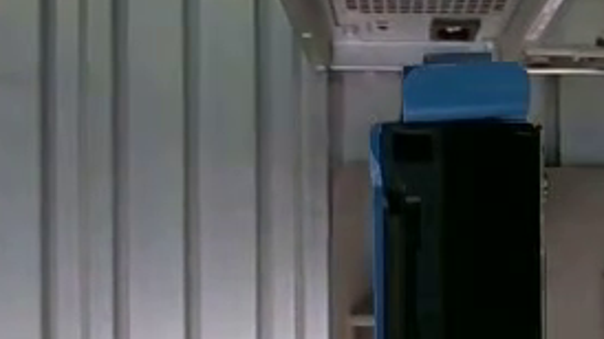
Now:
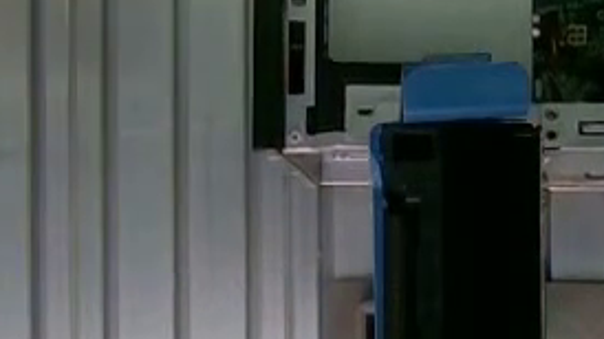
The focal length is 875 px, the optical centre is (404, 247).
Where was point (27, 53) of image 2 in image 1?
out of view
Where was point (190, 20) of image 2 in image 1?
out of view
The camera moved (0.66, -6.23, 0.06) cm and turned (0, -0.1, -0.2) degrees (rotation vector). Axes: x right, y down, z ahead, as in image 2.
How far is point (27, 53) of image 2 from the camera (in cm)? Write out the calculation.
In image 1: out of view, so can't triangulate
Estimated depth ~ 47.8 cm
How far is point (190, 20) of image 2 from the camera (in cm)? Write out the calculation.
In image 1: out of view, so can't triangulate
Estimated depth ~ 47.8 cm
